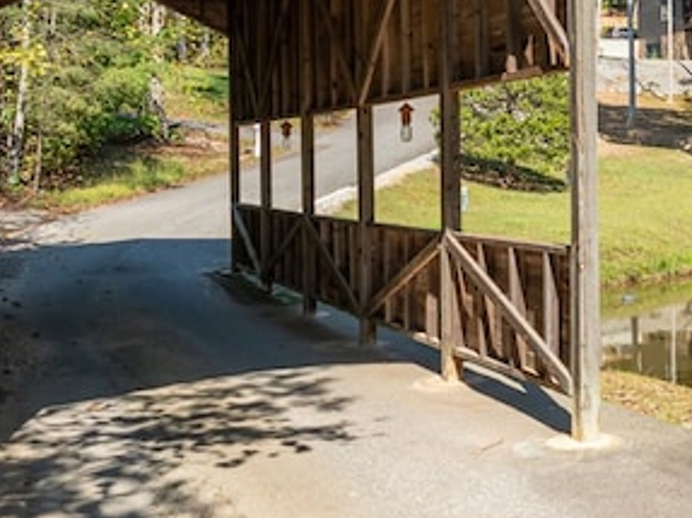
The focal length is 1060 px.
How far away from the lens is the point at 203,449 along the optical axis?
7.36m

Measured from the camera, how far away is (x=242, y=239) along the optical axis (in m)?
16.8

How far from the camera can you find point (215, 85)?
4344 cm

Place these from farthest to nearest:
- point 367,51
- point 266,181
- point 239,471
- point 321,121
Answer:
1. point 321,121
2. point 266,181
3. point 367,51
4. point 239,471

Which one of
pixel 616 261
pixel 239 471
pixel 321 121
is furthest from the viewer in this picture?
pixel 321 121

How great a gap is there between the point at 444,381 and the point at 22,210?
63.6ft

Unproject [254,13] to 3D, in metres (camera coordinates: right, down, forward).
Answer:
(-1.36, -3.68, 15.89)

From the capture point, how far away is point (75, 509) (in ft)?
20.6

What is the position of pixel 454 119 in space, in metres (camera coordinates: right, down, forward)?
(0.96, -1.24, 9.31)

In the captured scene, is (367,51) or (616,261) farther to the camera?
(616,261)

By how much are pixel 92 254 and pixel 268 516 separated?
14262 millimetres

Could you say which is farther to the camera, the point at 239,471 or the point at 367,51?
the point at 367,51

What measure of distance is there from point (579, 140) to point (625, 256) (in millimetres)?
14453

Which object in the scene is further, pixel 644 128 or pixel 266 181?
pixel 644 128

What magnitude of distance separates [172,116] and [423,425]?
33.6m

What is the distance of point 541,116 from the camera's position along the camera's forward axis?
25.0 metres

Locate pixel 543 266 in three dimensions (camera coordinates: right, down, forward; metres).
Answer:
(1.44, 0.06, 7.65)

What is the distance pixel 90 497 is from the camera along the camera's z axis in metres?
6.48

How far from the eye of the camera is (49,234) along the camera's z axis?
22.8m

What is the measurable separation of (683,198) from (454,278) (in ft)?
58.7

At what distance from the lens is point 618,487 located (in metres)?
6.16

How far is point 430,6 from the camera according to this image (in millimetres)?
9702

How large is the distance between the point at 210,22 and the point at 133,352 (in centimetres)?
825
